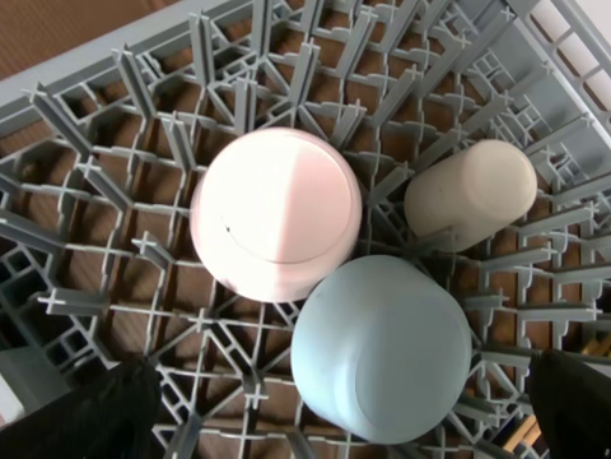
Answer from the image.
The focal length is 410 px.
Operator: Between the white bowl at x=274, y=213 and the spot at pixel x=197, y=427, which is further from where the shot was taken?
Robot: The spot at pixel x=197, y=427 is the more distant one.
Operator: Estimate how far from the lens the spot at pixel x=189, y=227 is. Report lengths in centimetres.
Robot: I'd estimate 32.9 cm.
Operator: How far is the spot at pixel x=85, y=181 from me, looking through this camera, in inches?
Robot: It's about 12.8 in away.
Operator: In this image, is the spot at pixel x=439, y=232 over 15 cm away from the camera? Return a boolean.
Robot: True
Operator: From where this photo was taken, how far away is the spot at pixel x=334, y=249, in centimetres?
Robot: Looks like 25.3 cm.
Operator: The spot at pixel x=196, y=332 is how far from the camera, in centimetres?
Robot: Roughly 31.4 cm from the viewpoint.
